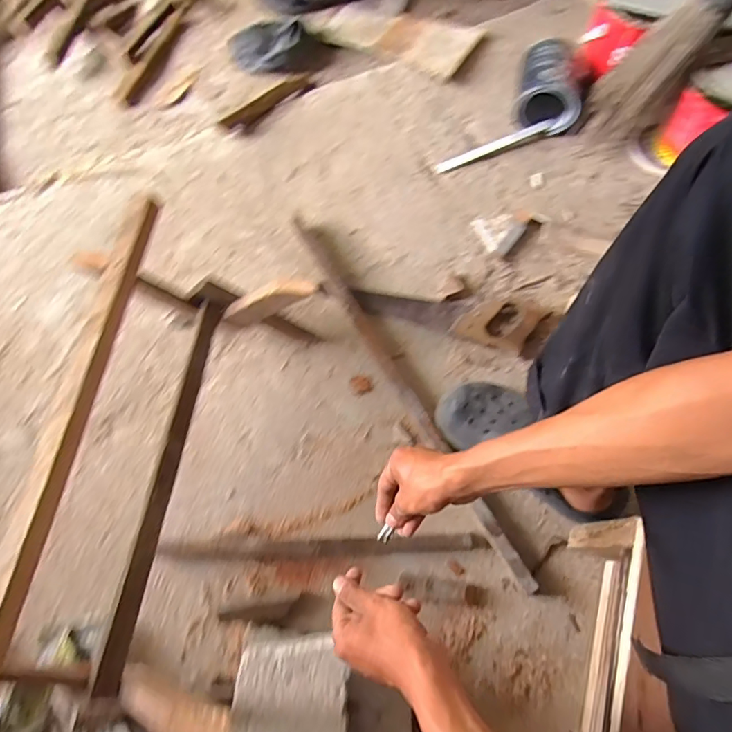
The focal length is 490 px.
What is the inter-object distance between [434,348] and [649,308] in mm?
420

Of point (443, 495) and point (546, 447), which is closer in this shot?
point (546, 447)

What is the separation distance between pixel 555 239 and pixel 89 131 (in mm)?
996

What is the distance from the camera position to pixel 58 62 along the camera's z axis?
1093mm

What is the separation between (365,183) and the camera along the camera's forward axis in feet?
3.053

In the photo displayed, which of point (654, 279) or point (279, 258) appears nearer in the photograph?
point (654, 279)

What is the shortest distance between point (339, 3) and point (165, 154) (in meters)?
0.548

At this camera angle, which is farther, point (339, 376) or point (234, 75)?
point (234, 75)

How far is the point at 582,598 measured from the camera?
656 millimetres

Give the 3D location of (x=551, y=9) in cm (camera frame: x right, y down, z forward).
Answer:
(42.5, -81.9, 111.8)

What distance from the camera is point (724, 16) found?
0.734 metres

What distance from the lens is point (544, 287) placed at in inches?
32.46

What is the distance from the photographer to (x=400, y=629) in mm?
418

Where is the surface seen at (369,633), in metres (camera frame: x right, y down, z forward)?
(0.003, 0.233, 0.425)

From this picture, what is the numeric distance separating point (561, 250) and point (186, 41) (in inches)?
39.60

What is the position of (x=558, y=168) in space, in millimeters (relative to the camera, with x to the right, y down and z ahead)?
(362, -371, 915)

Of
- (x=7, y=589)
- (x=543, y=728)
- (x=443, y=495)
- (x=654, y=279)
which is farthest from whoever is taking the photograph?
(x=543, y=728)

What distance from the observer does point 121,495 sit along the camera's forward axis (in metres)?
0.728

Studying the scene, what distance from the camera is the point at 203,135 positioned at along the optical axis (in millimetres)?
962

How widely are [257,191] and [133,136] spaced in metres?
0.354

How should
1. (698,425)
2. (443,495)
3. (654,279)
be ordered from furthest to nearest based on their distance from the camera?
(443,495)
(654,279)
(698,425)

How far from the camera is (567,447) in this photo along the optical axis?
0.369 metres

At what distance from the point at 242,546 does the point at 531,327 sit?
55.3 cm
